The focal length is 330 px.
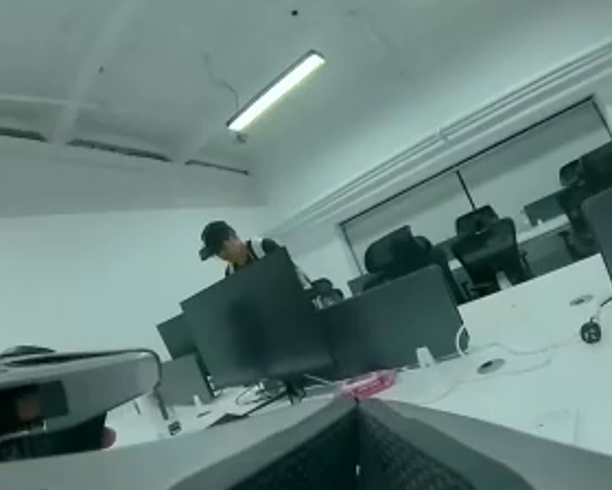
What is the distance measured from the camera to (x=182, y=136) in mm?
4018

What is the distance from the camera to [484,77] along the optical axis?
2.86 m

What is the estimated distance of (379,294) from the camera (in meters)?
0.89

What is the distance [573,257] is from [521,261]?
871mm

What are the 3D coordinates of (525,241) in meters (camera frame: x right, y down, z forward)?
(2.124, -0.021, 2.767)

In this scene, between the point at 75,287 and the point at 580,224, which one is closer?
the point at 580,224

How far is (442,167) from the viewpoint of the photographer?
3675mm

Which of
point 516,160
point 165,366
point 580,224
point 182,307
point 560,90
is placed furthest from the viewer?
point 516,160

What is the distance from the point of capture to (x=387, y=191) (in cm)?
404.8

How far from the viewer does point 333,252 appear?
458.8 centimetres

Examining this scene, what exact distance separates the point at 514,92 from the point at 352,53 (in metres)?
1.82

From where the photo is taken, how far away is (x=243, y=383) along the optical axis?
112.5cm

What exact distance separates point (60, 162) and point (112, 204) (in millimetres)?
685

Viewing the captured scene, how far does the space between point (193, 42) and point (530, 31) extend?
3316mm

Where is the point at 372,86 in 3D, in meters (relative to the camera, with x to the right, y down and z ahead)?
(0.752, -1.884, 3.600)

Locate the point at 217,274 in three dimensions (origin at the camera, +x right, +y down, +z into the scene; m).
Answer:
(-1.017, 0.338, 3.779)

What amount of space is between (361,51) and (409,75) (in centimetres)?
61.4

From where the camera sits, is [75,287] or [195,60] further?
[195,60]

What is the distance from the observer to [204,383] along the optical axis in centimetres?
149.5

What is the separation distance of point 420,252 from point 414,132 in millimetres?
2332

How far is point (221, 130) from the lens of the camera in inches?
160.65

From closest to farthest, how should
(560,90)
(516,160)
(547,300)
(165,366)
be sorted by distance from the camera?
(547,300)
(165,366)
(560,90)
(516,160)

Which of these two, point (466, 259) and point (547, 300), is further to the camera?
point (466, 259)
